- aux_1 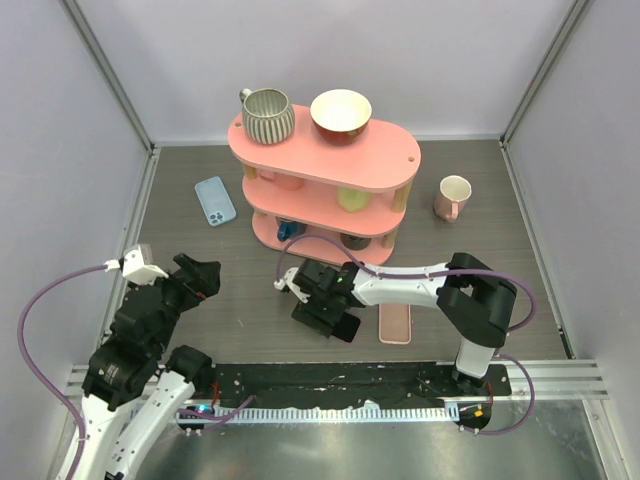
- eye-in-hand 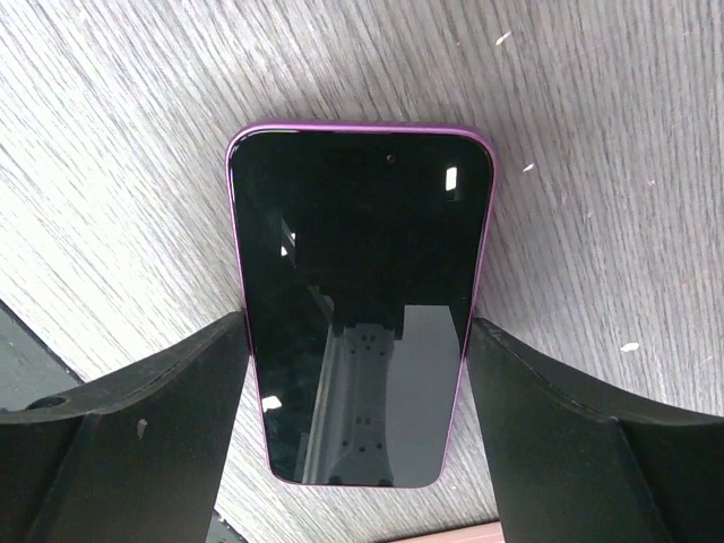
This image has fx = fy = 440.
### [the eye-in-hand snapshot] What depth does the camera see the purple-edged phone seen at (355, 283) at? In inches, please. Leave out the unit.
5.2

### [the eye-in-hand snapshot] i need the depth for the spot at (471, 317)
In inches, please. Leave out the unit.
5.5

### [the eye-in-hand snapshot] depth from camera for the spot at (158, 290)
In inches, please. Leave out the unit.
5.7

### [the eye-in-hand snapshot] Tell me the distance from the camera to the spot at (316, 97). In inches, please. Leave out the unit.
4.5

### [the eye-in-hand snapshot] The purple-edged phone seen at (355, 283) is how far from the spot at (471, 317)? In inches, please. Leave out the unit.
1.5

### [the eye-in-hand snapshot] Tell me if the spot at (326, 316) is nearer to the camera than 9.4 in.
Yes.

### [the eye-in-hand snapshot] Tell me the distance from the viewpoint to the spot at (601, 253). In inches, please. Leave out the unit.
5.3

